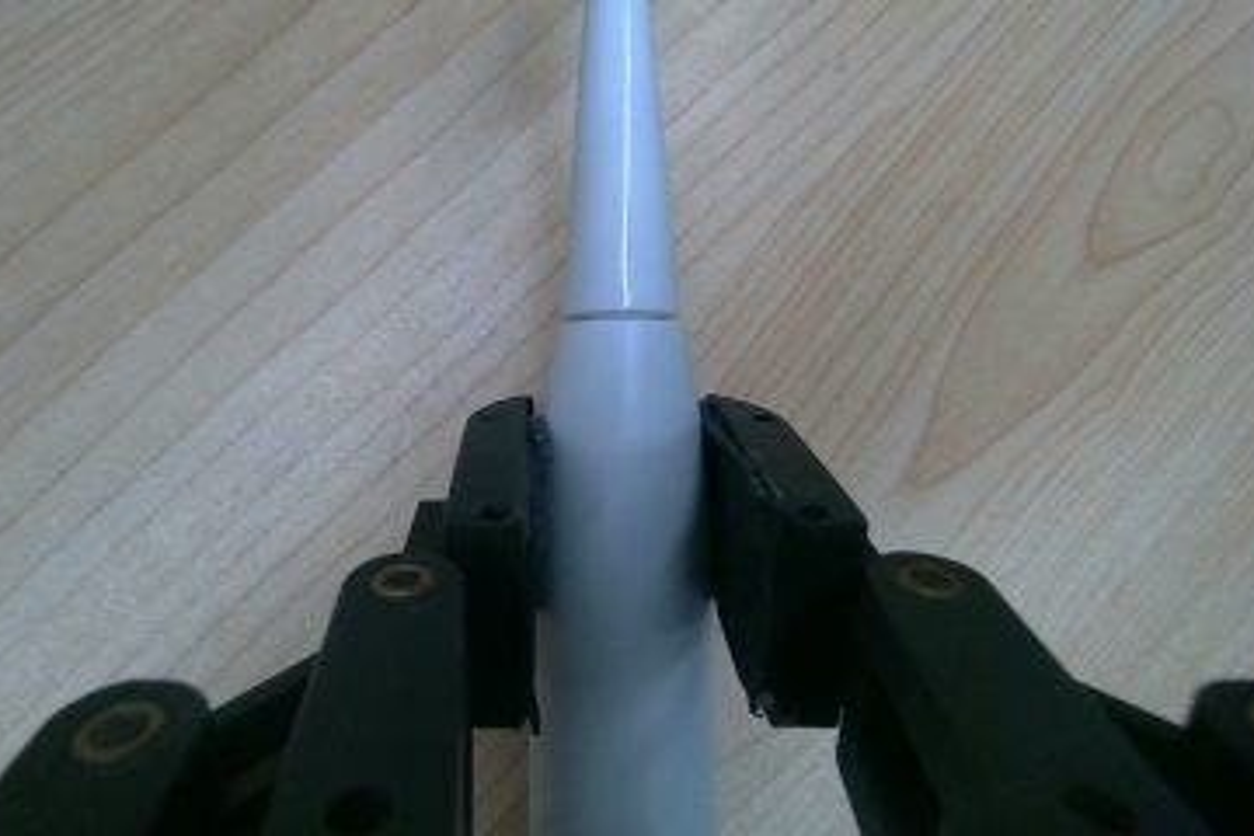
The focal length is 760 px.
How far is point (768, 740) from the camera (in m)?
0.13
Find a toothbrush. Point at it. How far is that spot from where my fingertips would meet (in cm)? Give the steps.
Where the fingertips would meet: pixel (604, 468), depth ≈ 11.4 cm
Toothbrush: pixel (621, 458), depth ≈ 9.0 cm
Ahead = object depth - fingertip depth = 9.0 - 11.4 = -2.4 cm
Right of the fingertips ≈ 0.0 cm
Down from the fingertips ≈ -0.3 cm
Distance = √(ahead² + right² + down²) = √((-2.4)² + 0.0² + (-0.3)²) = 2.4 cm
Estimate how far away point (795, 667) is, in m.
0.08
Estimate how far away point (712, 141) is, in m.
0.13
